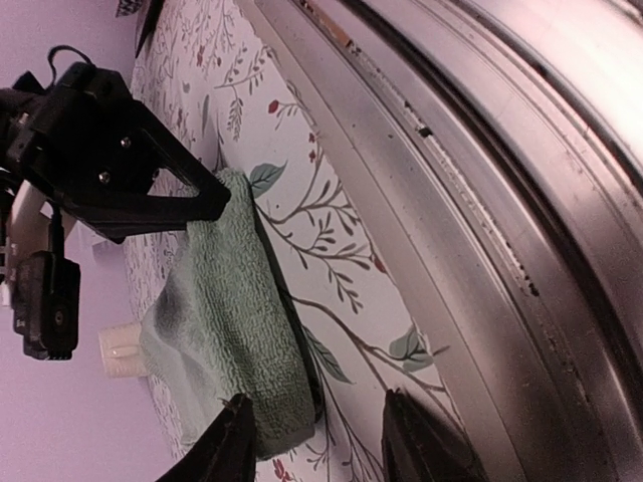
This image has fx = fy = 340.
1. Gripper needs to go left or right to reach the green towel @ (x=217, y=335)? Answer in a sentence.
The side of the gripper that the green towel @ (x=217, y=335) is on is the left.
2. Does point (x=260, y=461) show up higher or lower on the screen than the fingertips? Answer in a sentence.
In the picture, point (x=260, y=461) appears lower than the fingertips.
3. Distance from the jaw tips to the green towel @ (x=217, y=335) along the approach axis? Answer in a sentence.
The fingertips would come level with the green towel @ (x=217, y=335) after a forward move of 2.8 centimetres.
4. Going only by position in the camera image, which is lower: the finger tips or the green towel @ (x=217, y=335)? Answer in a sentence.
In the camera image, the finger tips appear lower than the green towel @ (x=217, y=335).
